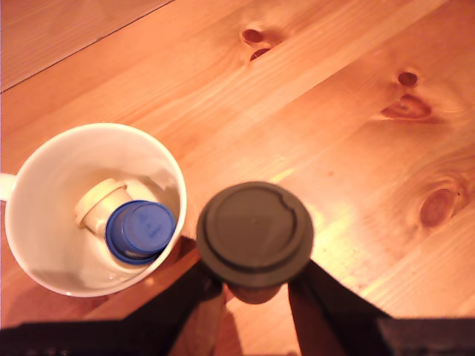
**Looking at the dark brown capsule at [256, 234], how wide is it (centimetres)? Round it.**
3

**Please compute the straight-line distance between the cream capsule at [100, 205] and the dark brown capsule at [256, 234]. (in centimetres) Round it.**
13

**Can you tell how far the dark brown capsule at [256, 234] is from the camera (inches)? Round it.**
3

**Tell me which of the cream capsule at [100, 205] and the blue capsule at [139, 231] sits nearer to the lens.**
blue capsule

